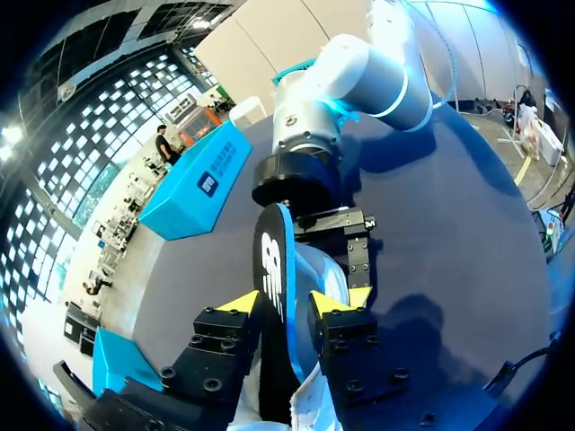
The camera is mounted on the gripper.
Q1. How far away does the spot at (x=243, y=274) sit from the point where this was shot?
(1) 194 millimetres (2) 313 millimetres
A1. (2)

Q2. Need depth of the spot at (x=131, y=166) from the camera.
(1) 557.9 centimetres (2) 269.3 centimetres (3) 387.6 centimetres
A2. (1)

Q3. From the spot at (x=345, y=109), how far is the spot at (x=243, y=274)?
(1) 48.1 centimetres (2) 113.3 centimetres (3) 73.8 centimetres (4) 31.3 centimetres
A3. (4)

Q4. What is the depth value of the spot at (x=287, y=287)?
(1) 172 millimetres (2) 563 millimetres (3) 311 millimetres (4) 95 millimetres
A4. (4)

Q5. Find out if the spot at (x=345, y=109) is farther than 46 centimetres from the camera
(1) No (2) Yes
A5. (1)

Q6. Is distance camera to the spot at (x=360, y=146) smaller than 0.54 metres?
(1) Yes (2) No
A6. (1)

